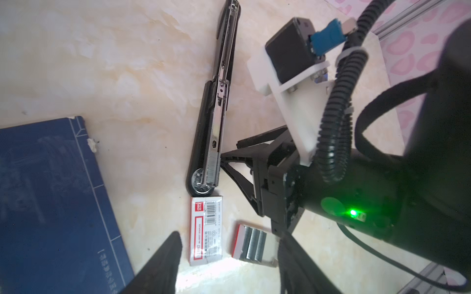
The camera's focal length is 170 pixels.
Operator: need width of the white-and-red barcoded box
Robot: 0.037m
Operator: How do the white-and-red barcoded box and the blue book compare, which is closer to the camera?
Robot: the blue book
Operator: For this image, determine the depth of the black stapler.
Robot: 0.203m
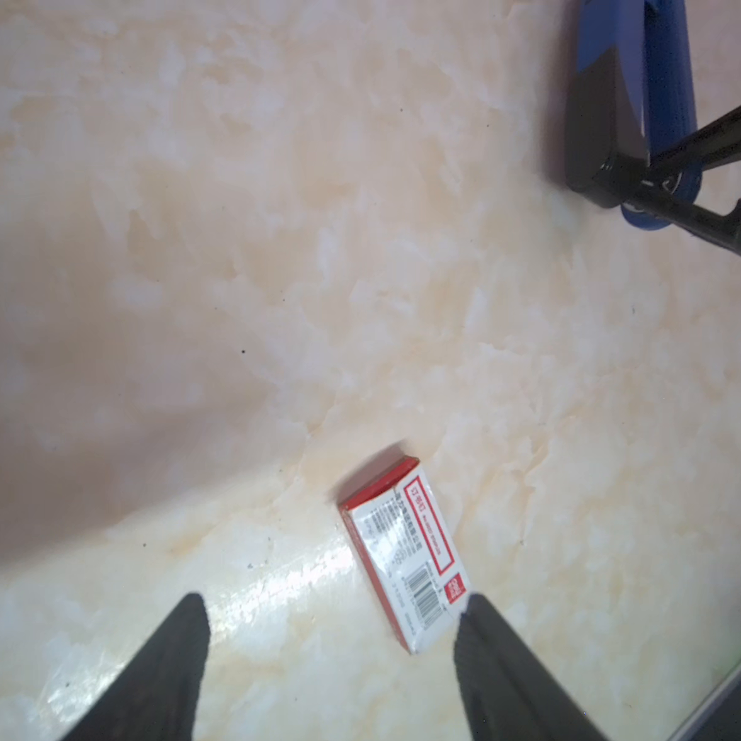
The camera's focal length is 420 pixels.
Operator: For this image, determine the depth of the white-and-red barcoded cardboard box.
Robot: 0.179m
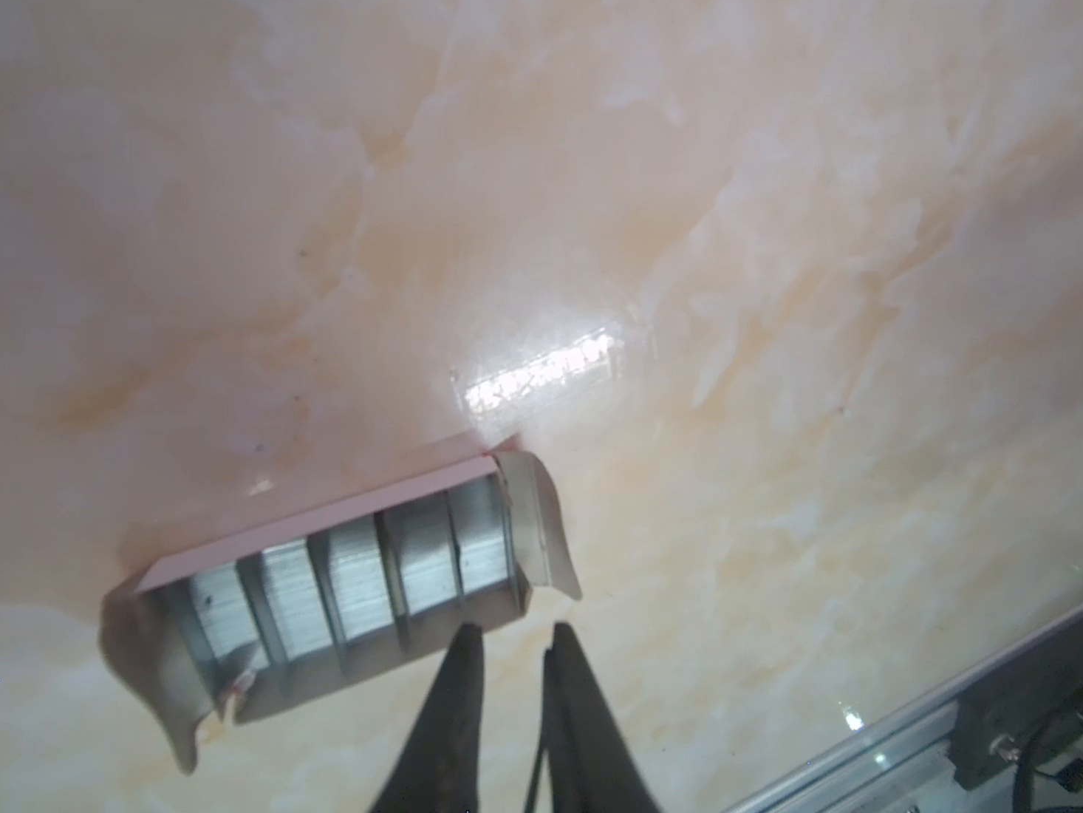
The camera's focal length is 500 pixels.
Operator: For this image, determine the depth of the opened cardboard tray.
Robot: 0.101m
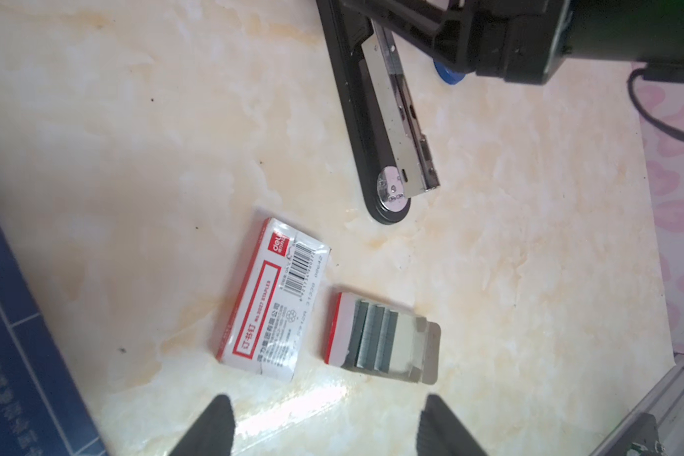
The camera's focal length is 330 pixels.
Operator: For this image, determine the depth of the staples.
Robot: 0.197m
